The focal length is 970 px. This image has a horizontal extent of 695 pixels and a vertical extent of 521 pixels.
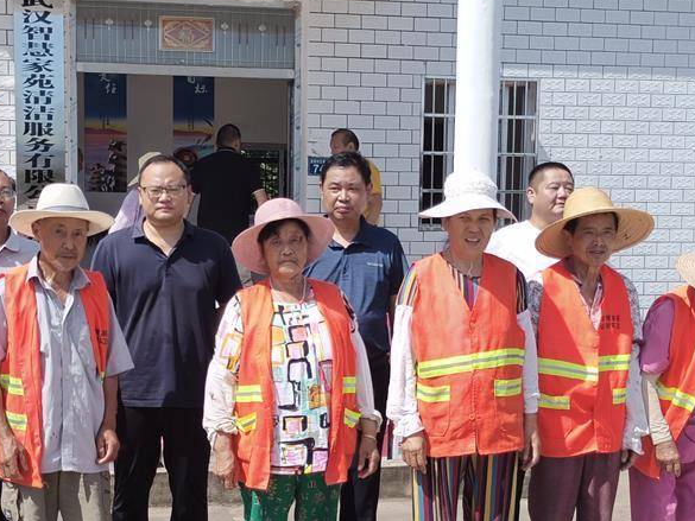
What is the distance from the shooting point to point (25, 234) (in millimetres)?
3607

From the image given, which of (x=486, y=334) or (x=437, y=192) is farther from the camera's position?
(x=437, y=192)

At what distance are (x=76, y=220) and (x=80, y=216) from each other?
0.15 ft

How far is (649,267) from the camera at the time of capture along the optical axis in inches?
356

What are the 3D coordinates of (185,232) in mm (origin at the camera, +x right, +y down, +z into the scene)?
(-705, -124, 4201)

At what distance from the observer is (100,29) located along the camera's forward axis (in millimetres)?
7879

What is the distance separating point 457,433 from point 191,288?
4.15 feet

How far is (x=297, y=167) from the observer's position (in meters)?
8.22

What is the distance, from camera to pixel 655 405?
4.20 m

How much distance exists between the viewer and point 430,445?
3.78 meters

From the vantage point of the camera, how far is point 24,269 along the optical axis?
3504 millimetres

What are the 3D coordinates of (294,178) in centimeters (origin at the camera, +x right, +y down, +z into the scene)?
(-46, -69, 832)

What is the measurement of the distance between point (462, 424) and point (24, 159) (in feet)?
16.1

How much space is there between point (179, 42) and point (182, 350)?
4.59 metres

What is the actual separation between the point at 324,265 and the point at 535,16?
5032mm

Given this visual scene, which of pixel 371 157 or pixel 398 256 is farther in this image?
pixel 371 157

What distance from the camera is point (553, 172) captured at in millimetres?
4840

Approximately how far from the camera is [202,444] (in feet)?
13.9

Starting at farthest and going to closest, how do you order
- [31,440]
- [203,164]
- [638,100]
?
[638,100] > [203,164] > [31,440]

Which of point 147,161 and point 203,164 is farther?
point 203,164

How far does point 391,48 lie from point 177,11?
71.1 inches

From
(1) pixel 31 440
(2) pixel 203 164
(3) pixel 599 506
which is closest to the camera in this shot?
(1) pixel 31 440

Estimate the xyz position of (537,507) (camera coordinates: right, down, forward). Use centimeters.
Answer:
(78, 102, 407)
